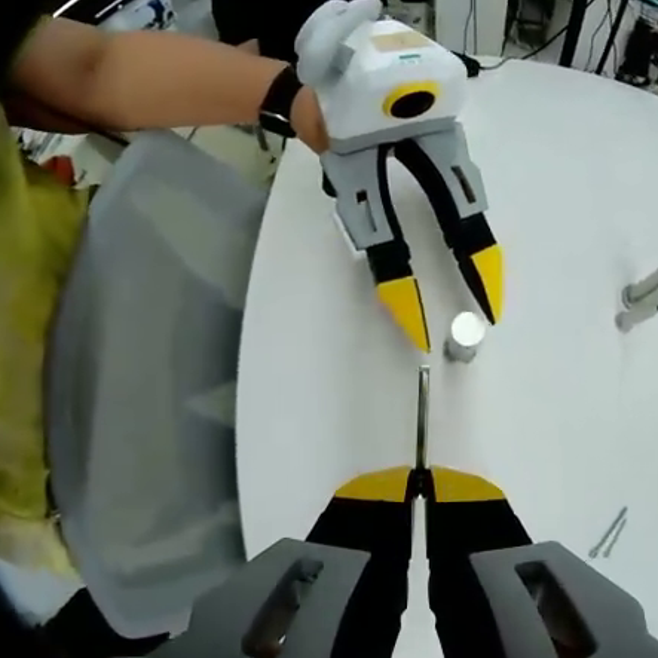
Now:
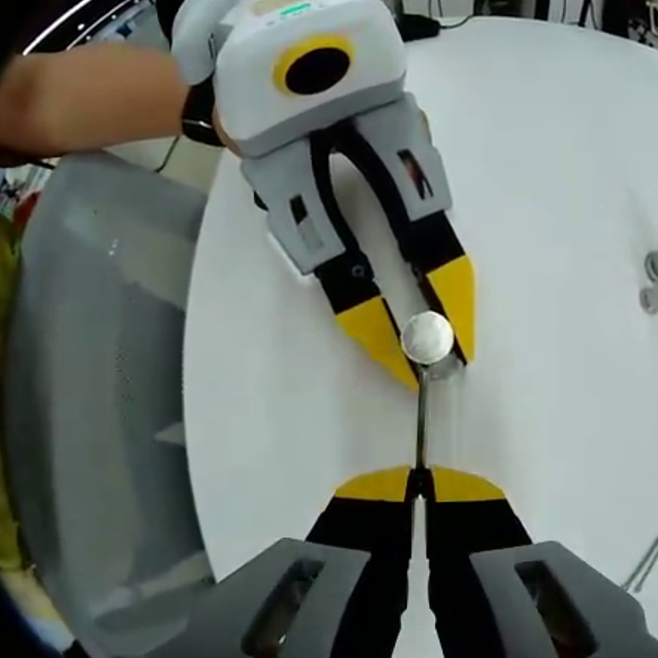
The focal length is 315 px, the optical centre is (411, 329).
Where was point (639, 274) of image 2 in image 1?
[616, 300]
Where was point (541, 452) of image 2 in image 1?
[531, 426]
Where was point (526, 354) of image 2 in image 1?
[525, 352]
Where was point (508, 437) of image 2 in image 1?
[508, 412]
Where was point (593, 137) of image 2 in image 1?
[595, 187]
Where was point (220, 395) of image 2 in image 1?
[275, 366]
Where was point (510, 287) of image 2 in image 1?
[517, 302]
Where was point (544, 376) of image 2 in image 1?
[537, 370]
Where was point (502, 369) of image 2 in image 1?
[507, 361]
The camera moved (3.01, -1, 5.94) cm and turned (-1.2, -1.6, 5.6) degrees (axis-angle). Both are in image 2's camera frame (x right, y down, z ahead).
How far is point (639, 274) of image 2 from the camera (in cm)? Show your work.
Same point in image 1: (616, 300)
Lens distortion: too large to triangulate
Depth by eye ~ 17.1 cm
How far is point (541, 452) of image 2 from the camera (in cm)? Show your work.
Same point in image 1: (531, 426)
Lens distortion: too large to triangulate
Depth by eye ~ 15.6 cm
